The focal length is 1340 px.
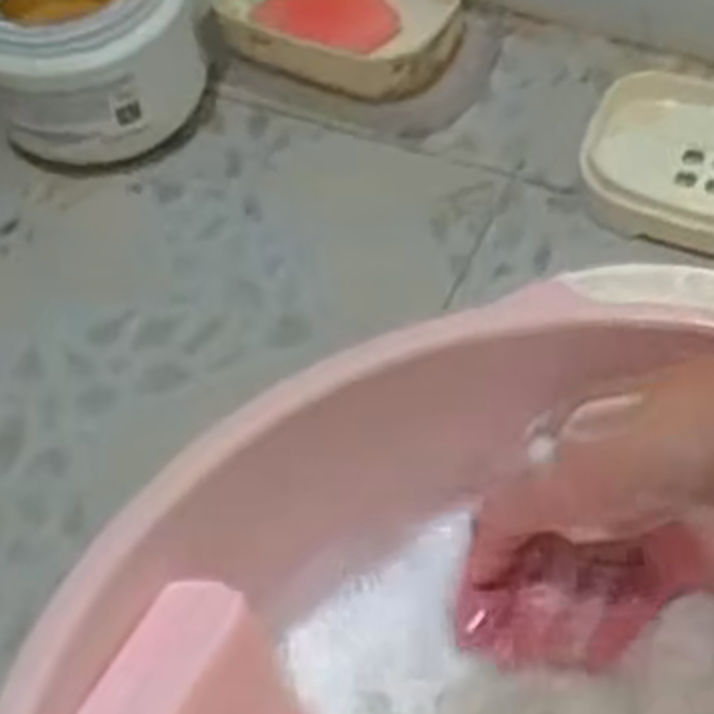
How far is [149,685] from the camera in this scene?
35.5cm

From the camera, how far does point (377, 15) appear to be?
0.66 metres

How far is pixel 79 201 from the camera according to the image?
0.62 meters

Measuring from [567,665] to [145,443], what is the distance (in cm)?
20.5

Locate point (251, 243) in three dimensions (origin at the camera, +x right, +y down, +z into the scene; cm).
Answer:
(-4.6, -5.0, 59.1)

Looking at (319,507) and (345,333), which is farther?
(345,333)

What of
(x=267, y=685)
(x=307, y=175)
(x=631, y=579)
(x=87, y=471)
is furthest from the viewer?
(x=307, y=175)

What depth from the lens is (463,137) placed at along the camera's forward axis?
61.9 cm

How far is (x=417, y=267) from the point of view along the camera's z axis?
58.0cm

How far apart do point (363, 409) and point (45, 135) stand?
279mm

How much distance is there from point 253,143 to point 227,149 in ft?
0.04

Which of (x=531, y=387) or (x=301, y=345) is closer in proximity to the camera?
(x=531, y=387)

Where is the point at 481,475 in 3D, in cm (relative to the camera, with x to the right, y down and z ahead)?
(3.9, 3.7, 42.0)

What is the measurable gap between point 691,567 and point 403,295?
0.21 meters

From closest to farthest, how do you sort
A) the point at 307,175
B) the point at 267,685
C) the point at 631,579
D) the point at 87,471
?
the point at 267,685 → the point at 631,579 → the point at 87,471 → the point at 307,175

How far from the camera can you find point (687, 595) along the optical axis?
1.335ft

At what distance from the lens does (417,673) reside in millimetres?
423

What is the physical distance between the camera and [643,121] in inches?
23.44

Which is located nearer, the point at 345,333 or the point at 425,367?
the point at 425,367

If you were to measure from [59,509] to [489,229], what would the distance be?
21.5 cm

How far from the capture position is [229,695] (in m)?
0.36

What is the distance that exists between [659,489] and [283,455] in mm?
108

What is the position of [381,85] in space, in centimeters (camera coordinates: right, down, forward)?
(1.1, -12.8, 62.5)
